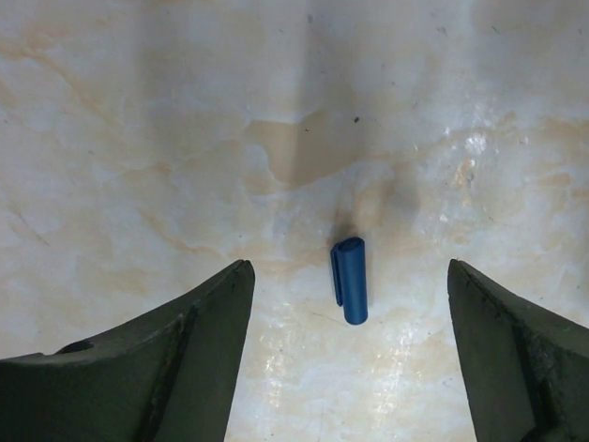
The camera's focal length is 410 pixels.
[INFO] width across the blue cap: 1.5cm
[INFO] the blue cap depth (from camera): 17.3cm
